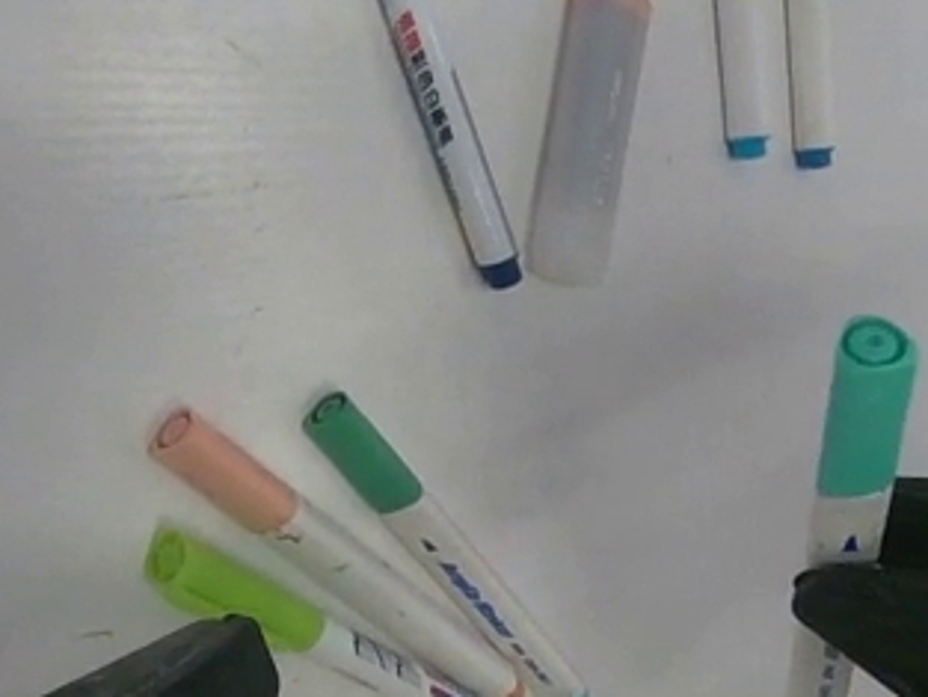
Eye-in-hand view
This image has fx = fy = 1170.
Input: Placing ten identical items end to end, which would make the shorter row: ten of the salmon-capped pen located at (609, 7) or the teal cap located at (873, 378)?
Output: The teal cap.
Input: In a horizontally flipped copy of this photo, which side would the lime-capped pen located at (200, 579) be on compared with the salmon-capped pen located at (609, 7), left or right?
Output: Right.
Input: In a camera frame with z pointing forward, is the z-offset from the teal cap located at (873, 378) to the salmon-capped pen located at (609, 7) negative or positive?
Output: Positive.
Input: After a left-right flip of the image, is the teal cap located at (873, 378) to the right or left of the lime-capped pen located at (200, 579)?
Output: Left.
Input: If you trim the photo inward from its left edge, which gets cut off first, the teal cap located at (873, 378) or the salmon-capped pen located at (609, 7)?
Output: The salmon-capped pen.
Input: Should the robot plan a wider path for the salmon-capped pen located at (609, 7) than for the teal cap located at (873, 378)?
Output: Yes.
